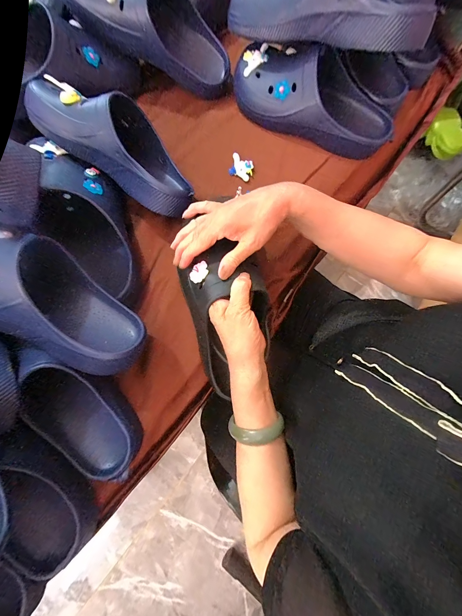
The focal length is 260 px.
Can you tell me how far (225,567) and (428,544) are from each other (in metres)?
0.95

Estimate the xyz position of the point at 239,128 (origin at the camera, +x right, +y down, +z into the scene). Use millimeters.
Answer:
(15, -328, 472)

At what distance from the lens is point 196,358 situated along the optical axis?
0.39m

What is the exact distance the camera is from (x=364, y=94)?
0.44m

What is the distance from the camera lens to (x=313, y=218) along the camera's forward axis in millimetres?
299

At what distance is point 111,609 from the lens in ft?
2.63

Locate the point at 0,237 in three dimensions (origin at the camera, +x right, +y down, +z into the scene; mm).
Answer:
(-286, -88, 321)

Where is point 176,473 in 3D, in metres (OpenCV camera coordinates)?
(-0.186, 0.562, 0.878)

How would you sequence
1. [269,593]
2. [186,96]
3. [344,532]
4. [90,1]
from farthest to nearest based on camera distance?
[186,96] > [90,1] > [269,593] > [344,532]

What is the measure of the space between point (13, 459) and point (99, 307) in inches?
7.59

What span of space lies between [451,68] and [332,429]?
698 mm

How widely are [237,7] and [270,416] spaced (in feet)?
2.02

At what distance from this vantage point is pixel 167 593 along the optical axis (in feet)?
2.66

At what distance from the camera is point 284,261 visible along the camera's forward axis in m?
0.41

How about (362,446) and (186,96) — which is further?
(186,96)

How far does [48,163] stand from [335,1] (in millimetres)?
448

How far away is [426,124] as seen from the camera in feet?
1.65

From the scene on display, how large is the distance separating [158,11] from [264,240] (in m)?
0.42

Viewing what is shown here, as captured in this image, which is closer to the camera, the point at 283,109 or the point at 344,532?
the point at 344,532

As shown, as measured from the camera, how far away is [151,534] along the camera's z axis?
0.85 metres

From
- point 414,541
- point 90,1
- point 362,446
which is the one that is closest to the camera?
point 414,541

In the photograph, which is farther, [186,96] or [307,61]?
[186,96]

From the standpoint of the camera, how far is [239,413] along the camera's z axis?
11.84 inches
